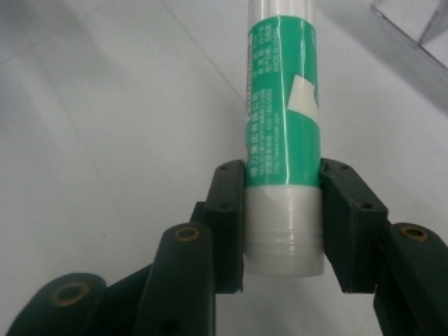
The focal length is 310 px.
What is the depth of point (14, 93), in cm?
19.6
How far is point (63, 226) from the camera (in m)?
0.163
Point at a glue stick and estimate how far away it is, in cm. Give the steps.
Location: (282, 192)
Edge pixels: (247, 137), (318, 137)
Apparent size = 318 - 247 = 71 px
True size ≈ 1.9 cm
Distance from the camera = focal length · true size / apparent size = 310 · 1.9 / 71 = 8.3 cm
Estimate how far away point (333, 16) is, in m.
0.195
